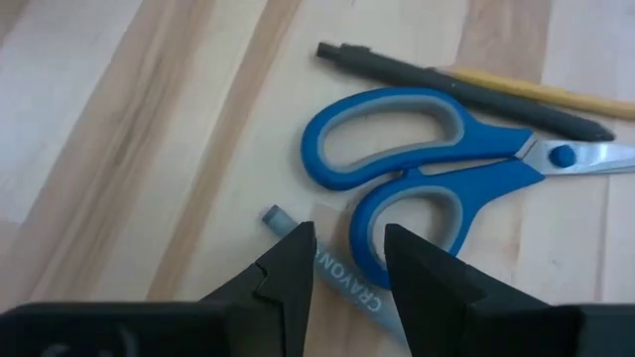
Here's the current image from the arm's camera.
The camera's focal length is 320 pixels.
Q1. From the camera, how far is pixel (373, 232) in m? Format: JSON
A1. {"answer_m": 0.116}

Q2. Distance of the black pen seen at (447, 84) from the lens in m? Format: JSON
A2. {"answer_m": 0.132}

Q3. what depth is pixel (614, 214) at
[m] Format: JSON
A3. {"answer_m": 0.143}

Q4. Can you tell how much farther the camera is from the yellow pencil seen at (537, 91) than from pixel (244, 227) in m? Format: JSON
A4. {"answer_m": 0.033}

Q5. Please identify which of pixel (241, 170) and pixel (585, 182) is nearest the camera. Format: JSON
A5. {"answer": "pixel (241, 170)"}

